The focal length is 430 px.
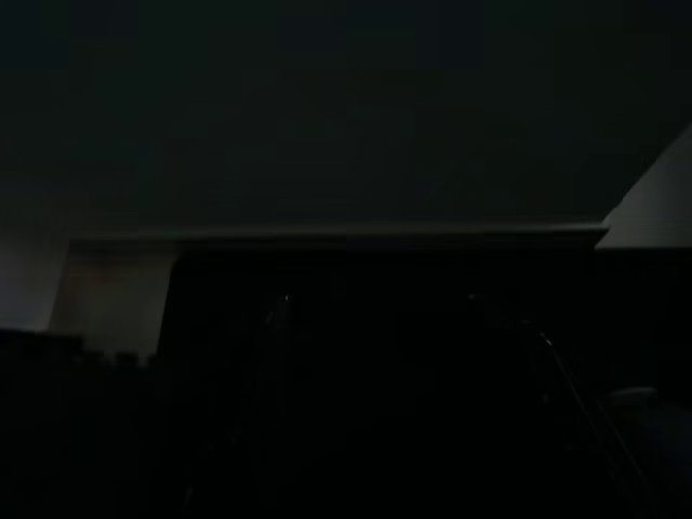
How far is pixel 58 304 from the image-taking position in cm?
85.4

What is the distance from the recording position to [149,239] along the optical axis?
839mm

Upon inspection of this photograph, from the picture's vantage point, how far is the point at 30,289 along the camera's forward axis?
0.828m
